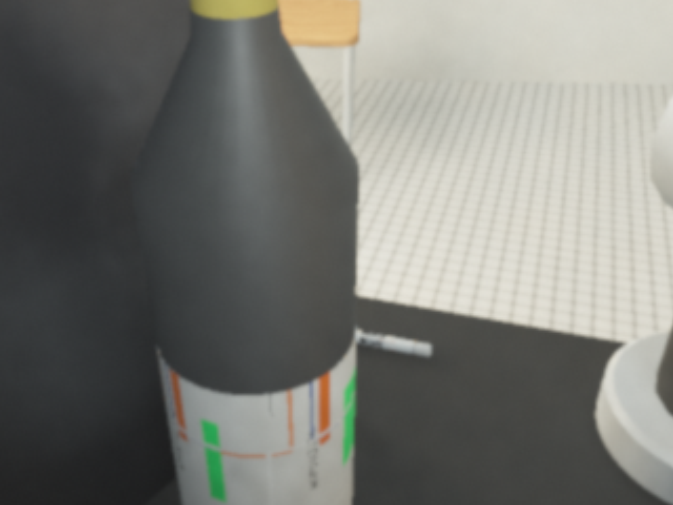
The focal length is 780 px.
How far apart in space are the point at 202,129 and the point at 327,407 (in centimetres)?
13.2

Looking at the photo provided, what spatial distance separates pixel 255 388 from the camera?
0.307 m

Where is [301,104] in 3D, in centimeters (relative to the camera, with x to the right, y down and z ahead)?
(-1.2, -5.1, 27.3)

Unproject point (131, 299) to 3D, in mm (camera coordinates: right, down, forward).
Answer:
(-102, 24, 385)

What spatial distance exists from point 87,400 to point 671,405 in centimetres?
33.1

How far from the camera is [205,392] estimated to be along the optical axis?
313 millimetres

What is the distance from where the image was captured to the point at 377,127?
112.46 inches

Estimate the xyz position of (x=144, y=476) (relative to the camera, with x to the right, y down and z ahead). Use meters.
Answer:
(-0.110, 0.128, 0.442)

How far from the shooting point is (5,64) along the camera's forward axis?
288mm

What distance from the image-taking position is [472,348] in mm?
571

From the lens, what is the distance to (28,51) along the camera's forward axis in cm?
29.4

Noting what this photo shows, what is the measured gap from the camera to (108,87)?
0.330 metres

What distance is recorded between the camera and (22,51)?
0.958 feet

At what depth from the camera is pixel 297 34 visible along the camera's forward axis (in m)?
2.296
